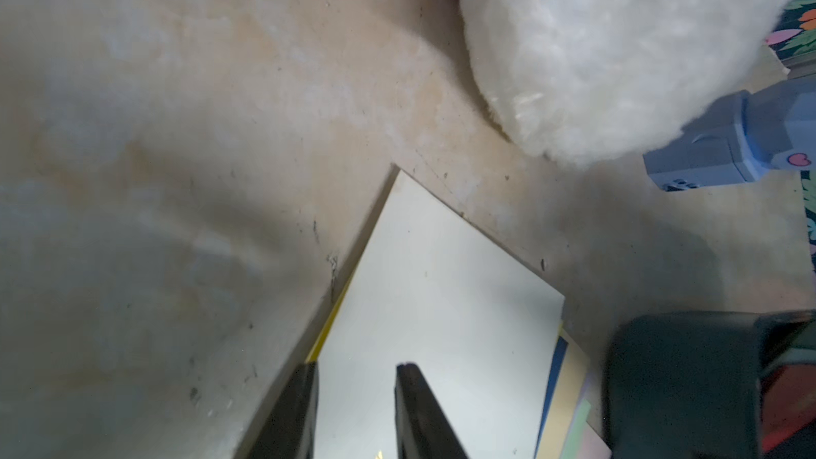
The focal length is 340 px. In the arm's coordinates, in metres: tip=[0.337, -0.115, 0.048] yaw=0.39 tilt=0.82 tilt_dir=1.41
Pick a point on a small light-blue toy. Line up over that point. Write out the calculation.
Small light-blue toy: at (753, 132)
Going straight down, the gripper lands at: (361, 379)
Error right in the picture ≈ 0.274 m
Error up in the picture ≈ 0.107 m
Picture right, in the arm's axes = (cos(yaw), sin(yaw)) = (cos(0.39), sin(0.39)) = (0.925, 0.380)
Picture up, in the arm's axes = (-sin(yaw), cos(yaw)) = (-0.380, 0.925)
Move = error right * picture right + error up * picture up = 0.274 * (0.925, 0.380) + 0.107 * (-0.380, 0.925) = (0.213, 0.203) m
Goal = tip + move = (0.337, -0.115) + (0.213, 0.203) = (0.550, 0.088) m
Distance to move = sqrt(0.213^2 + 0.203^2) = 0.294 m
Lined up already (within 0.02 m)? 0.294 >= 0.02, so no
